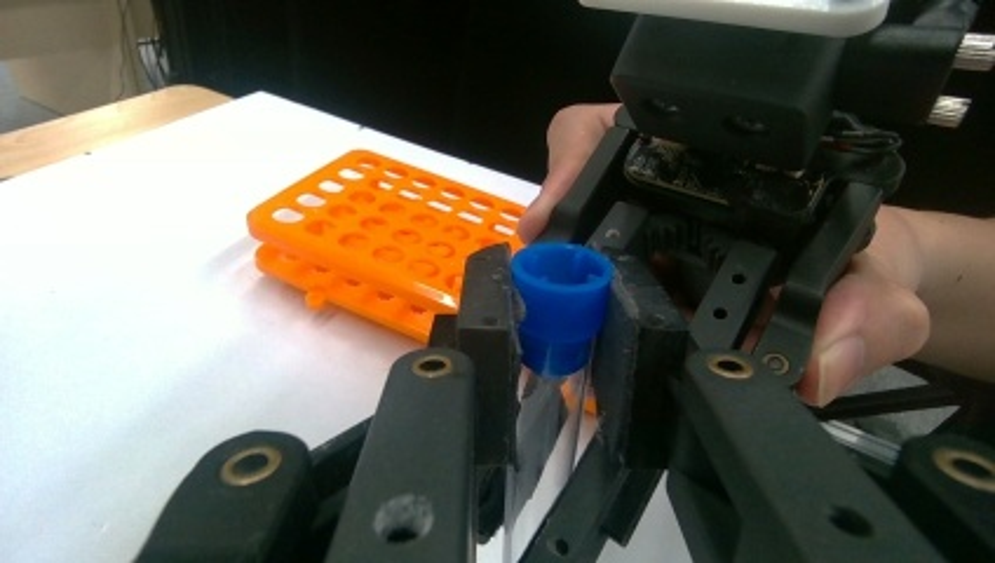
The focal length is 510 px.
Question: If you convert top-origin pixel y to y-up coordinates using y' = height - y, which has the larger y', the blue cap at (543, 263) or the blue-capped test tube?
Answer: the blue cap

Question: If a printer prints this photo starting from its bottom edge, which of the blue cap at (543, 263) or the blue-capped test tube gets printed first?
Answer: the blue-capped test tube

